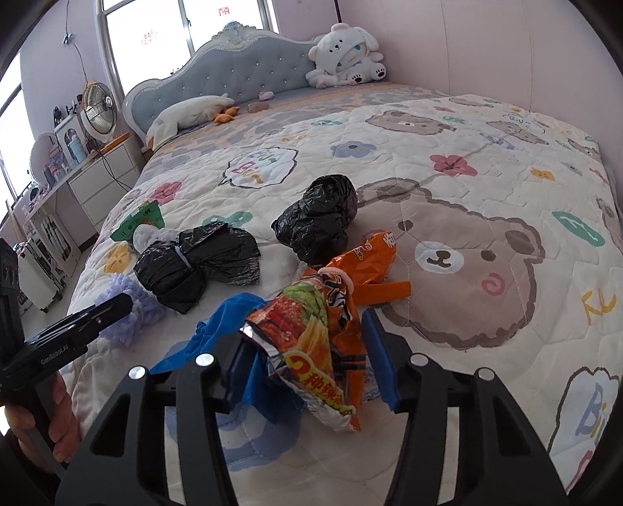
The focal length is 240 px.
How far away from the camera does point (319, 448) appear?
100mm

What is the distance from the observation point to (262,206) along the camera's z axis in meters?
0.301

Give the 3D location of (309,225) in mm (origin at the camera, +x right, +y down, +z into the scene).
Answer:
(-3, -21, 179)

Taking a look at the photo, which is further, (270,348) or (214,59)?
(214,59)

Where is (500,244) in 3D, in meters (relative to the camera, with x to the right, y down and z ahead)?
(0.184, -0.008, 0.182)

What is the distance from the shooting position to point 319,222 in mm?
179

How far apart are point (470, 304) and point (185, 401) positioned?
18.4 cm

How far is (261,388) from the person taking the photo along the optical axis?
0.108 metres

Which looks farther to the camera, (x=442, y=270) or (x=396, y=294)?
(x=442, y=270)

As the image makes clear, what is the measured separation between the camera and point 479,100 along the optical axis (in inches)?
33.04

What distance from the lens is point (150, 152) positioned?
143.7 cm

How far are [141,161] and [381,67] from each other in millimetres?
2017

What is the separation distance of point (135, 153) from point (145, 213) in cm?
167.5

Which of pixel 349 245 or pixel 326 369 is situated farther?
pixel 349 245

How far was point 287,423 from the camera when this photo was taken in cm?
11.4

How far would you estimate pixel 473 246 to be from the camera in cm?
18.9

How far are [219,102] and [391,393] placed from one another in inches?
68.21

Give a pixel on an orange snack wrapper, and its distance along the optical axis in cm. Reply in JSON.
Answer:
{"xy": [319, 350], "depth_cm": 9.1}
